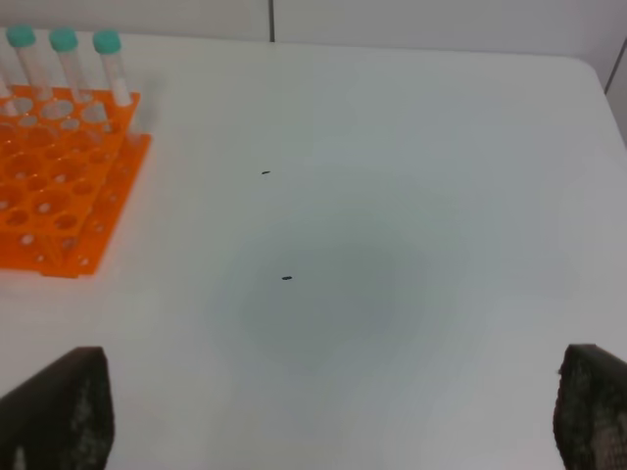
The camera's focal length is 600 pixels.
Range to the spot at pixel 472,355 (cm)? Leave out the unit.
43.3

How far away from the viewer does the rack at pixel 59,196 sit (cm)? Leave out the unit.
46.8

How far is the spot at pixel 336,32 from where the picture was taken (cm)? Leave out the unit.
70.0

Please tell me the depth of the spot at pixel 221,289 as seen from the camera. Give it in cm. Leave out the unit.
46.9

